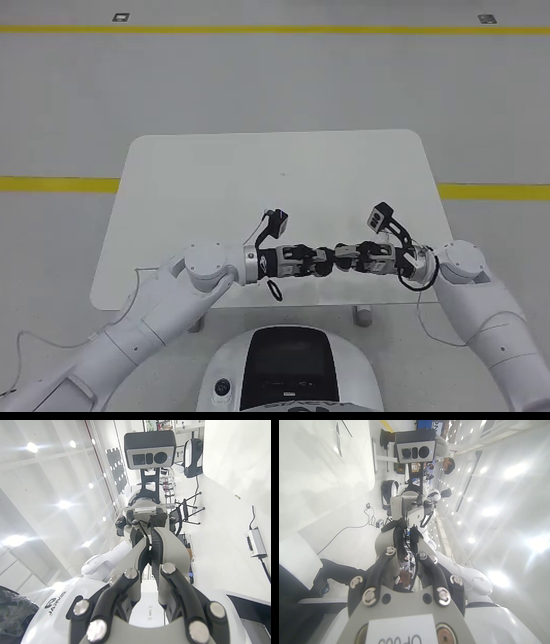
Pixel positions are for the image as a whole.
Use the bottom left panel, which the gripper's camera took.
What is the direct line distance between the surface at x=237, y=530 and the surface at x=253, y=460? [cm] 166.6 centimetres.
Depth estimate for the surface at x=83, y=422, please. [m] 7.295 metres.
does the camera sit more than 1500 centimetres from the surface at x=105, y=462 No.
